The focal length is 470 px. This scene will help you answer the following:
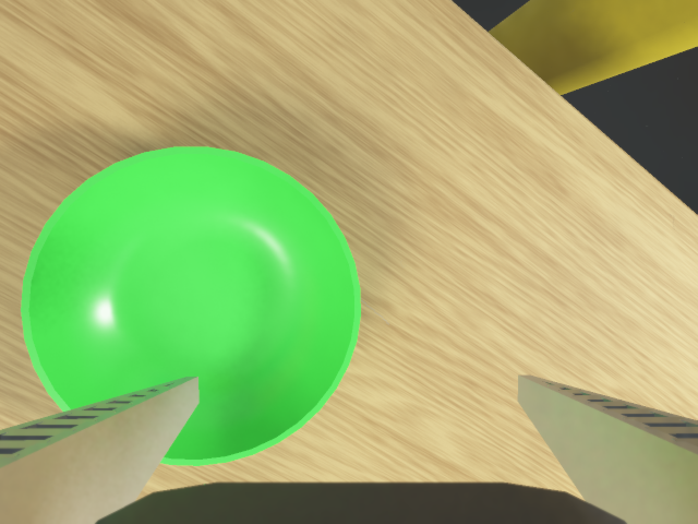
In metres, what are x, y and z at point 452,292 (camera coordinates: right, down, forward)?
(0.059, 0.017, 0.265)

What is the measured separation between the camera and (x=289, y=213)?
0.731 ft

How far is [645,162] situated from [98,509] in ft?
5.09

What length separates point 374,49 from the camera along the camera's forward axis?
0.24 metres

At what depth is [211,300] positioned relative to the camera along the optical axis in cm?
23.7

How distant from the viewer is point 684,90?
4.307 ft

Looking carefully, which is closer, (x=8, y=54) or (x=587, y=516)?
(x=587, y=516)

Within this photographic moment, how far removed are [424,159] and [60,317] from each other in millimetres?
192

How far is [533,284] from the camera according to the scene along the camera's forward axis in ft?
0.90

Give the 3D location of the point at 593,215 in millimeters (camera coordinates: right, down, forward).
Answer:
(145, -27, 276)

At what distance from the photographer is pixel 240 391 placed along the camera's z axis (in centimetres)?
23.7

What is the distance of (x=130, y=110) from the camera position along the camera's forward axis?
0.731ft

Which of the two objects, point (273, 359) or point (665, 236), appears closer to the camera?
point (273, 359)

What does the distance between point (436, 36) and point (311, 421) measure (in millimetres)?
219

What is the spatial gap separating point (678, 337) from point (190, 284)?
0.984ft

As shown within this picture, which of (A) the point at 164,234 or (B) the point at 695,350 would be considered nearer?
(A) the point at 164,234

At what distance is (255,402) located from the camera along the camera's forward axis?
9.20 inches
